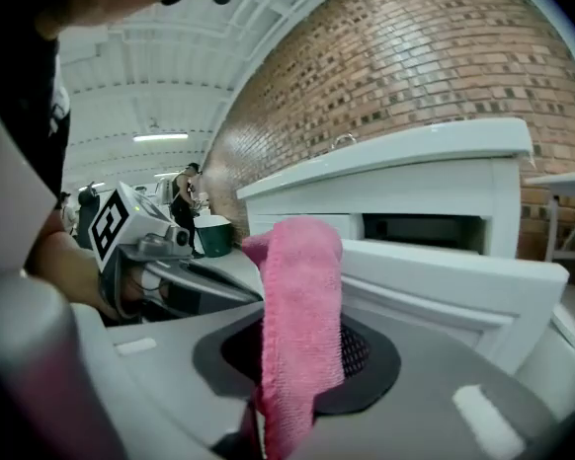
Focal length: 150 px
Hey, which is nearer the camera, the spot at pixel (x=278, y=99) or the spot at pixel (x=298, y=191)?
the spot at pixel (x=298, y=191)

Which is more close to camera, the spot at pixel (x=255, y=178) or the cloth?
the cloth

